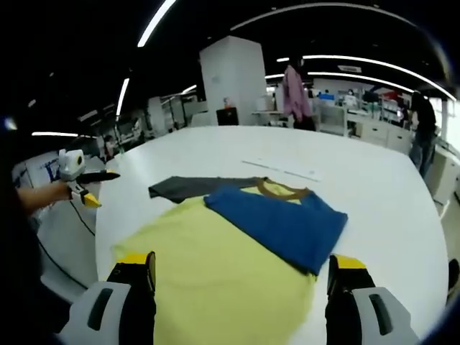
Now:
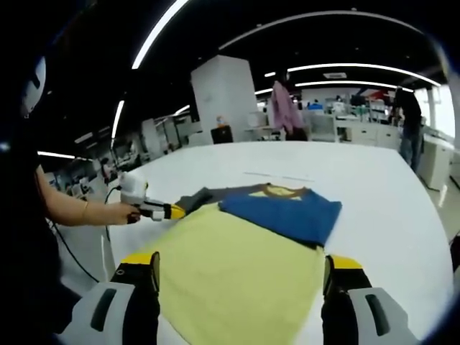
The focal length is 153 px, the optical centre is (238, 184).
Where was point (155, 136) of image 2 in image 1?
[161, 114]
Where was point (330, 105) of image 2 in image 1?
[341, 97]
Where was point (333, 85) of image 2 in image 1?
[347, 79]
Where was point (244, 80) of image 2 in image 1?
[255, 63]
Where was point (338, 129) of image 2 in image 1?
[348, 122]
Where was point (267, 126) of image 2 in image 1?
[275, 111]
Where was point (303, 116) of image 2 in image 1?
[313, 105]
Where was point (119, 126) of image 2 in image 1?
[124, 103]
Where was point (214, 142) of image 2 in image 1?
[218, 123]
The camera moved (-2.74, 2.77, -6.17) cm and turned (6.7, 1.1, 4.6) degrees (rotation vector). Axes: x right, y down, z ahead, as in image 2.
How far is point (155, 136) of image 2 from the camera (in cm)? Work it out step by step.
In image 1: (161, 114)
Lens distortion: too large to triangulate
Depth ≈ 479.1 cm
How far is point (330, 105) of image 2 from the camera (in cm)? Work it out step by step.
In image 1: (341, 97)
Lens distortion: too large to triangulate
Depth ≈ 454.2 cm
